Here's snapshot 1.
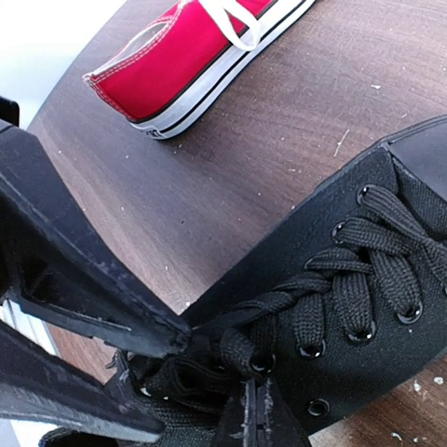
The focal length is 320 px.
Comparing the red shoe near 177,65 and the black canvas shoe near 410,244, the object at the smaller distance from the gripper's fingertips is the black canvas shoe.
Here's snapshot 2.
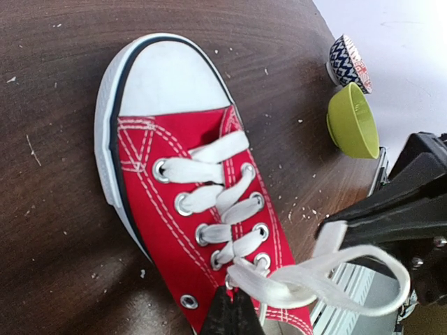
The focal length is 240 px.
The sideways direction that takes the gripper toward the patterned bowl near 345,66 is right.
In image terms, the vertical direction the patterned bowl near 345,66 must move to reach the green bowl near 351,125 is down.
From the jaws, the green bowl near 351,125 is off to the right as seen in the photo.
